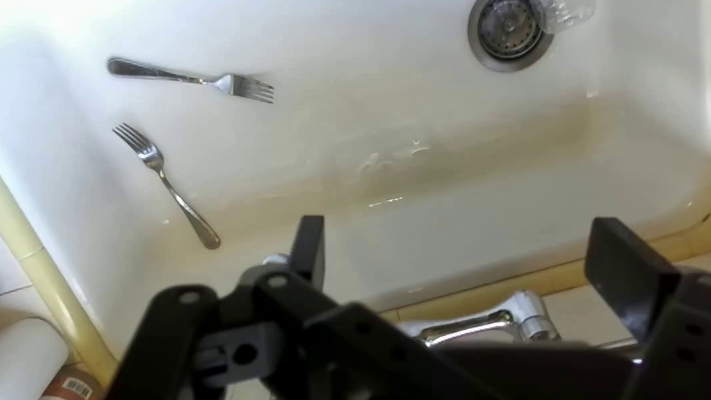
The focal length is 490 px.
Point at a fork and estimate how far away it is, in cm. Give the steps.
Location: (148, 152)
Opposite edges: (122, 123), (219, 245)
Span in pixels = sqrt((219 - 122)^2 + (245 - 123)^2) = 156 px
Actual span ≈ 21.0 cm
Distance = focal length * actual span / span in pixels = 490 * 21.0 / 156 = 66.0 cm
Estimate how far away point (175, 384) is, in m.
0.08
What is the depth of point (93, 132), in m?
0.63
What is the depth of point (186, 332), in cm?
9.7
